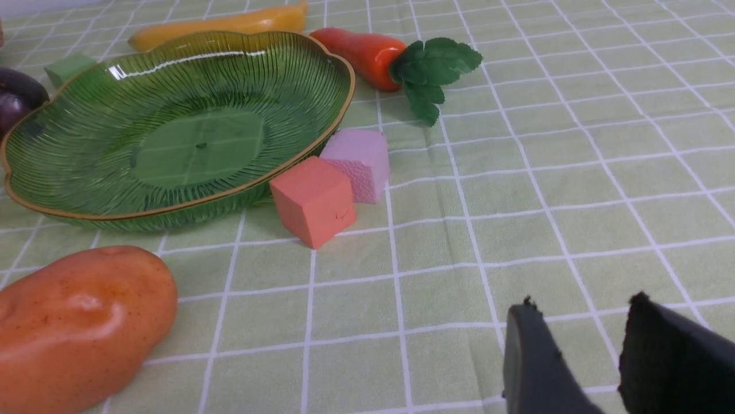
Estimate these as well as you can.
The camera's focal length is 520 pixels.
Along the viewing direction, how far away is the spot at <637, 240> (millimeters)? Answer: Roughly 291 millimeters from the viewpoint.
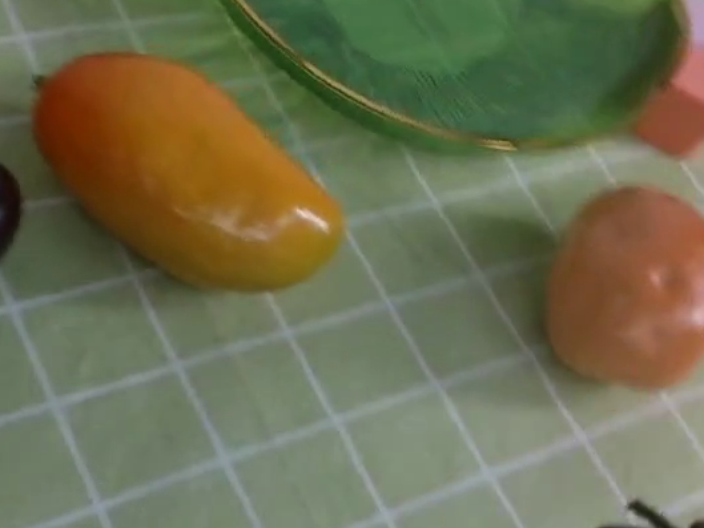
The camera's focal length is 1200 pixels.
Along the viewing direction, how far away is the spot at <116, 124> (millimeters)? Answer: Roughly 393 millimeters from the viewpoint.
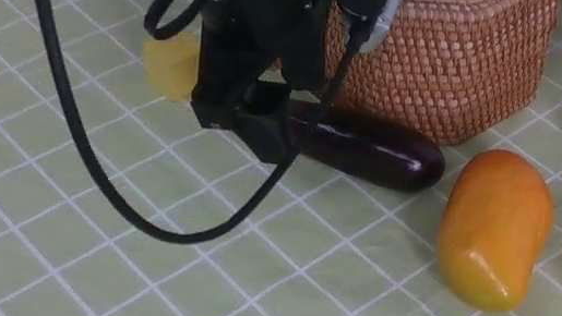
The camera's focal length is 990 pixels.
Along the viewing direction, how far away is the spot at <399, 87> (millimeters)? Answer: Roughly 660 millimeters from the viewpoint.
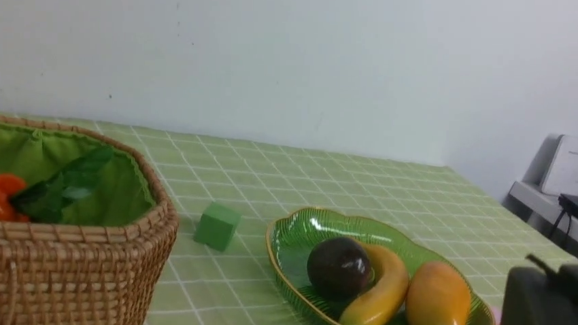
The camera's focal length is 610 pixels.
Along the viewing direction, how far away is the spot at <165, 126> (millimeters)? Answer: Roughly 871 millimeters from the viewpoint.
